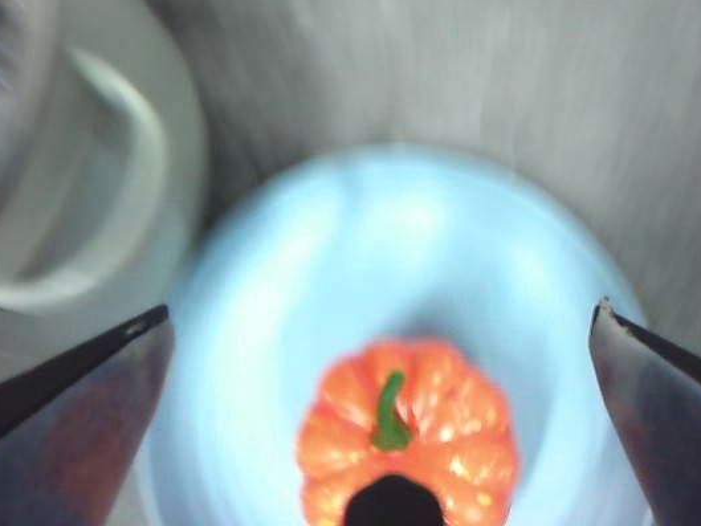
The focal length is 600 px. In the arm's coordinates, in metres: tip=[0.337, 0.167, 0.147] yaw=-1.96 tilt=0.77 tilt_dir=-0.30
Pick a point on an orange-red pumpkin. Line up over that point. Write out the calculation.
Orange-red pumpkin: pixel (406, 433)
Going straight down, the gripper lands at: (399, 368)
Gap right in the image ~ 0.003 m
Gap up in the image ~ -0.020 m
Image right, in the arm's axes = (cos(yaw), sin(yaw)) = (cos(-1.96), sin(-1.96)) = (-0.379, -0.925)
Image up, in the arm's axes = (-sin(yaw), cos(yaw)) = (0.925, -0.379)
Move = gap right * image right + gap up * image up = 0.003 * (-0.379, -0.925) + (-0.020) * (0.925, -0.379) = (-0.020, 0.005) m
Goal = tip + move = (0.337, 0.167) + (-0.020, 0.005) = (0.317, 0.172) m
Distance to move = sqrt((-0.020)**2 + 0.005**2) = 0.021 m
Lined up before the move (within 0.02 m)? 0.021 >= 0.02, so no
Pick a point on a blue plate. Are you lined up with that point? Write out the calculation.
Blue plate: pixel (349, 248)
Going straight down, the gripper lands at: (399, 368)
Gap right in the image ~ -0.025 m
Gap up in the image ~ 0.060 m
Image right, in the arm's axes = (cos(yaw), sin(yaw)) = (cos(-1.96), sin(-1.96)) = (-0.379, -0.925)
Image up, in the arm's axes = (-sin(yaw), cos(yaw)) = (0.925, -0.379)
Move = gap right * image right + gap up * image up = -0.025 * (-0.379, -0.925) + 0.060 * (0.925, -0.379) = (0.065, 0.000) m
Goal = tip + move = (0.337, 0.167) + (0.065, 0.000) = (0.402, 0.167) m
Distance to move = sqrt(0.065**2 + 0.000**2) = 0.065 m
Lined up (within 0.02 m)? 0.065 >= 0.02, so no
